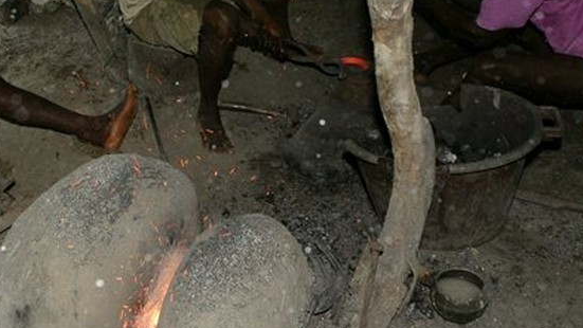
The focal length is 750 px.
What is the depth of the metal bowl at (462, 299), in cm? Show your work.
Edges: (430, 297), (486, 297)
Real size ~ 25.0 cm
Size in the image = 486 - 430 = 56 px
Depth = focal length * real size / size in the image = 750 * 25.0 / 56 = 334.8 cm
